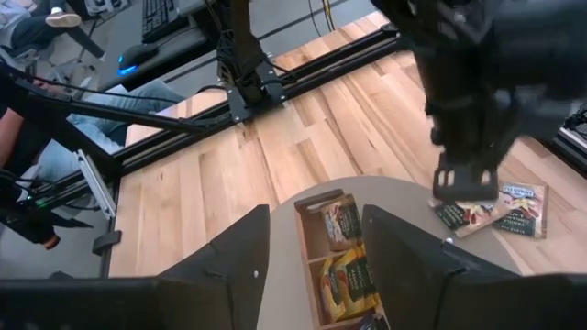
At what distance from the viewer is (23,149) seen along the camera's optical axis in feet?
3.907

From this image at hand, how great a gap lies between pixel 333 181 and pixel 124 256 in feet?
1.311

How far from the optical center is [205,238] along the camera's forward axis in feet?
1.649

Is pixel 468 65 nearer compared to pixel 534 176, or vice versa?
pixel 468 65

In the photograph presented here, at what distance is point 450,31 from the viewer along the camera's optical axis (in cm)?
22.5

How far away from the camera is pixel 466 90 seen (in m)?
0.264

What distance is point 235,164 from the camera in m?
0.585

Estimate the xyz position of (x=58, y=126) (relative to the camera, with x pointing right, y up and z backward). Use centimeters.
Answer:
(-43.4, 7.4, -54.9)

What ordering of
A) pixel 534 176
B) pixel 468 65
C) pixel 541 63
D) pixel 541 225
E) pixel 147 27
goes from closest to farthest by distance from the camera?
1. pixel 541 63
2. pixel 468 65
3. pixel 541 225
4. pixel 534 176
5. pixel 147 27

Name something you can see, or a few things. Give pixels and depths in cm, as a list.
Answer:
- tray [315, 240]: 38.4 cm

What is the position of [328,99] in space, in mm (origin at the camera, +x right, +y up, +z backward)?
(78, 138, -614)

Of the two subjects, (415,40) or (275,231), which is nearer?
(415,40)

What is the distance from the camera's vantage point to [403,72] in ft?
1.944

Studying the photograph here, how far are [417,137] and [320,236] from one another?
9.68 inches

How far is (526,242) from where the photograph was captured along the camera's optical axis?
1.162 feet

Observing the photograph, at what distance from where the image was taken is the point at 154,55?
2.789 ft

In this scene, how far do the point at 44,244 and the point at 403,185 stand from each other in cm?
179.5

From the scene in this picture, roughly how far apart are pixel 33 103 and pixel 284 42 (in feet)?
6.836
